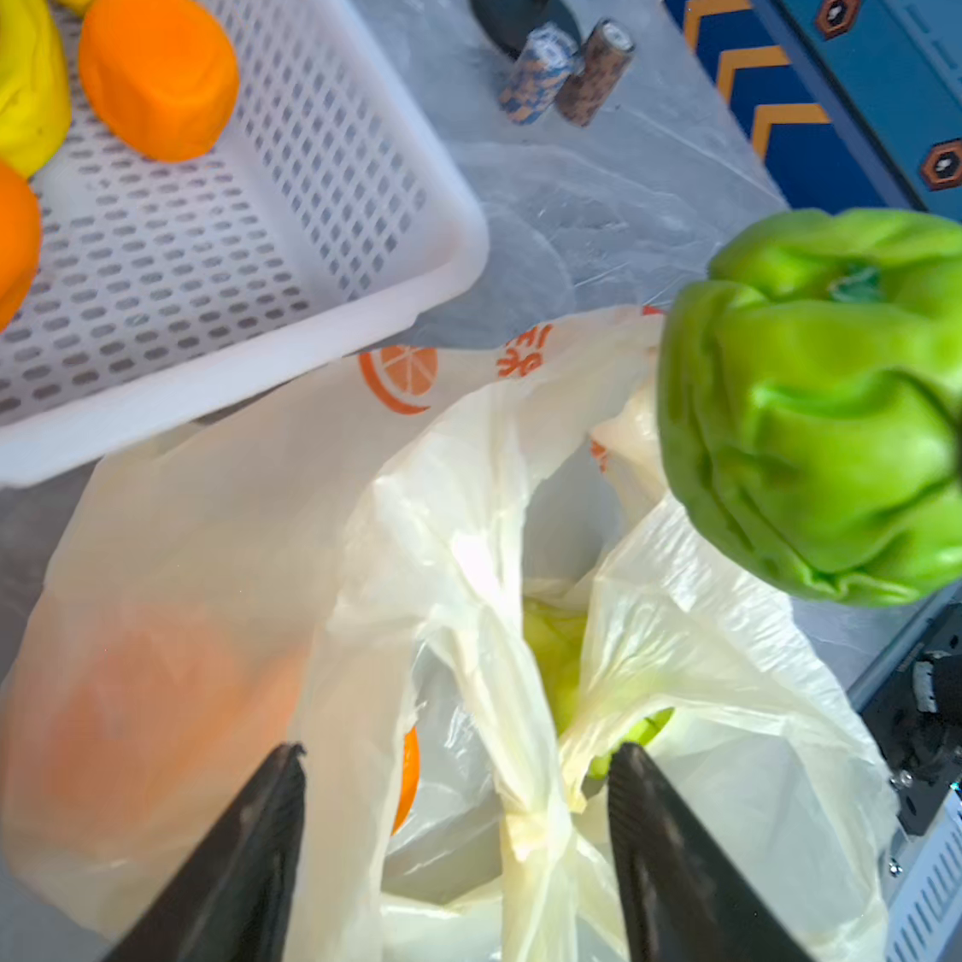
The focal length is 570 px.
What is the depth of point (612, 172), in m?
0.52
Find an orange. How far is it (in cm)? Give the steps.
Location: (156, 51)
Edge pixels: (113, 133), (199, 5)
Size in the image = √((199 - 113)² + (133 - 5)²) = 154 px
Real size ≈ 7.6 cm
Distance from the camera = focal length · real size / size in the image = 570 · 7.6 / 154 = 28.1 cm
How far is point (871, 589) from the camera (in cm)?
10.1
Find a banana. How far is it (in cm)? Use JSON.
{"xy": [14, 115], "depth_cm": 26.0}
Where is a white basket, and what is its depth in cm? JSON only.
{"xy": [225, 269], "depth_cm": 31.2}
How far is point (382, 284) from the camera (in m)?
0.30
